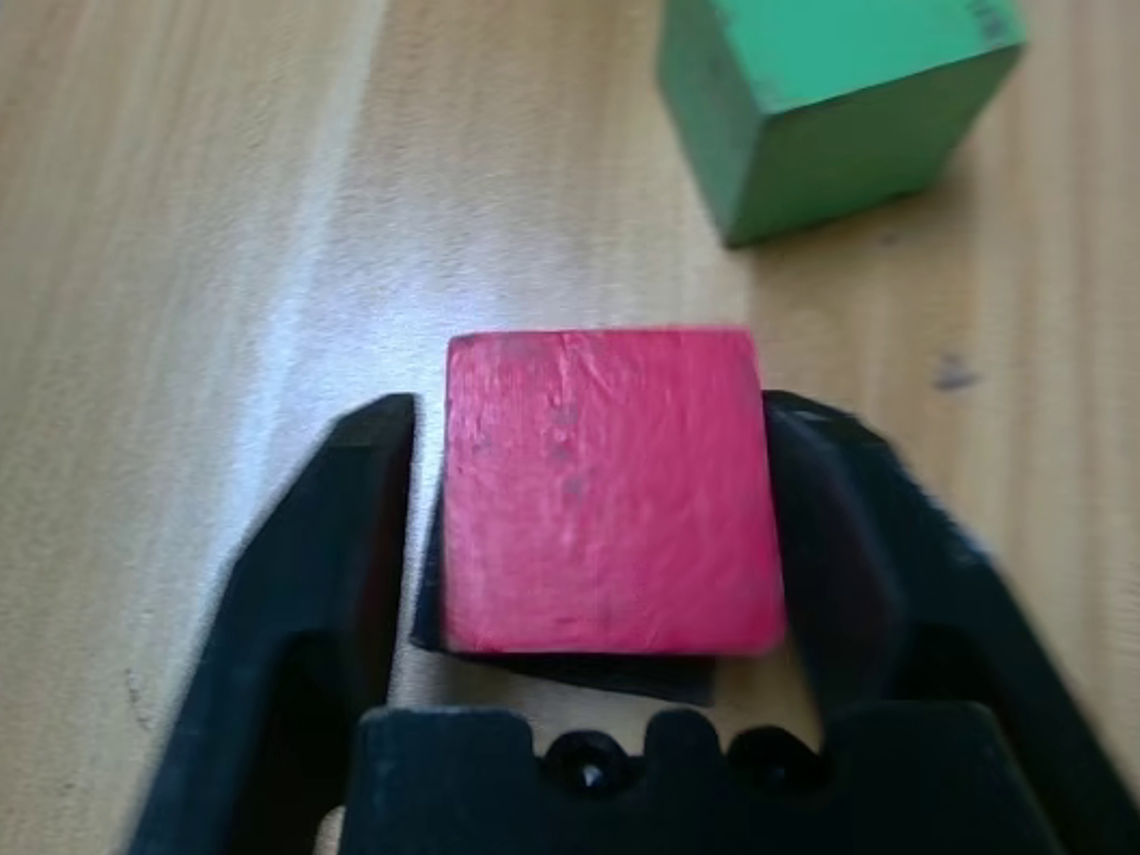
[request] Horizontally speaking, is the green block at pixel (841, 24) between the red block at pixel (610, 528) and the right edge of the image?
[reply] Yes
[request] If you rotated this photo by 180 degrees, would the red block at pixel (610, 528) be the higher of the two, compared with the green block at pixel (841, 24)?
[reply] Yes
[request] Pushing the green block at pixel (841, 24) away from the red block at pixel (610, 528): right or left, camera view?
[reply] Right
